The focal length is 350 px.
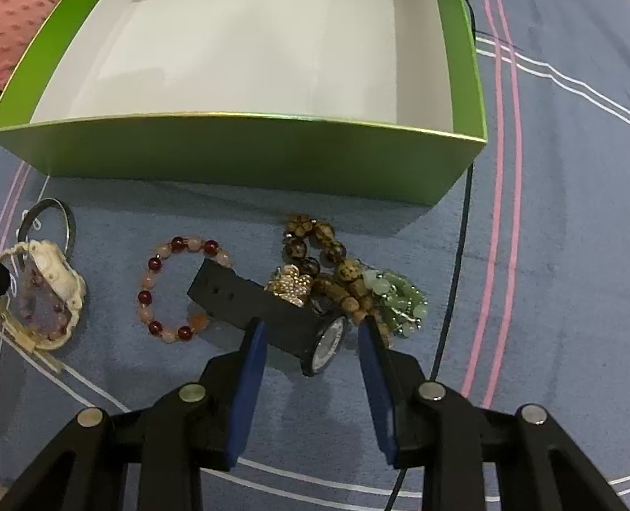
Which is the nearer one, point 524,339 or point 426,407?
point 426,407

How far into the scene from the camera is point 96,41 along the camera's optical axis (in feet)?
0.67

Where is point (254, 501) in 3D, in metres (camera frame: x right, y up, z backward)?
(-0.032, -0.131, -0.148)

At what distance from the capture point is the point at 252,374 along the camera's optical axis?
0.09 m

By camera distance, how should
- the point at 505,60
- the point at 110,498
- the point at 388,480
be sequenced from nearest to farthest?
the point at 110,498, the point at 388,480, the point at 505,60

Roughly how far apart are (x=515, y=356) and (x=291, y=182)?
151 mm

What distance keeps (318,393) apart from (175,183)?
13.9 cm

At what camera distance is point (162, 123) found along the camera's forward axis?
0.12 m

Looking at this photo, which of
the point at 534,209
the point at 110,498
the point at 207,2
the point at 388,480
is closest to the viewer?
the point at 110,498

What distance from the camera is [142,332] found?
0.556 feet

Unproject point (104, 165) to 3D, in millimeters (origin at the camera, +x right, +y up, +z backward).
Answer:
(-122, 51, -169)

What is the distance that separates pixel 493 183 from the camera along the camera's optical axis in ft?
0.59

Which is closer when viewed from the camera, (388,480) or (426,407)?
(426,407)

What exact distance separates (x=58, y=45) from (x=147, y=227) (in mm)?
165

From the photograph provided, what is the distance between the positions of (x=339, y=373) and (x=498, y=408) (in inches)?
3.55

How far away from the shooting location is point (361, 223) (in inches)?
6.99

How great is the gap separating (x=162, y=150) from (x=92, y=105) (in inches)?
5.04

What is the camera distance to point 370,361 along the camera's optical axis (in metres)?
0.10

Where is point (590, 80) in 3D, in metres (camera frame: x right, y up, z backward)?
(0.234, 0.144, -0.195)

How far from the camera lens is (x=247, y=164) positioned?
0.15m

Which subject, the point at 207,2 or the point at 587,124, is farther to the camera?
the point at 207,2

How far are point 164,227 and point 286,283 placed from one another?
0.261ft

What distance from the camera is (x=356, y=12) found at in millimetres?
209
